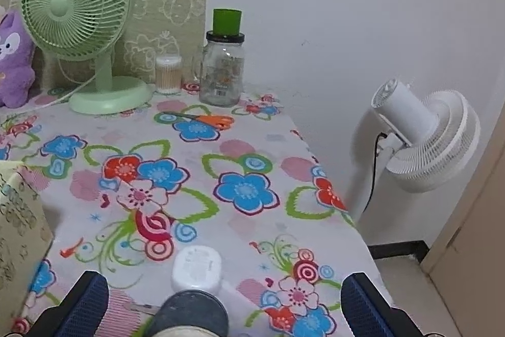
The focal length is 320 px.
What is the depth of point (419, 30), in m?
0.643
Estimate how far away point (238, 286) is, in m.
0.278
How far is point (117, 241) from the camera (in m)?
0.307
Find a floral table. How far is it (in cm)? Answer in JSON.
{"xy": [236, 146], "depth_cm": 47.4}
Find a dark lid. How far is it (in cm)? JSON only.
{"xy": [194, 312], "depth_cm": 21.6}
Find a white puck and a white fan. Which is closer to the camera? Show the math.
White puck: at (196, 268), depth ≈ 26.6 cm
White fan: at (425, 140), depth ≈ 61.4 cm
Comparison: 26.6 < 61.4
Closer: white puck
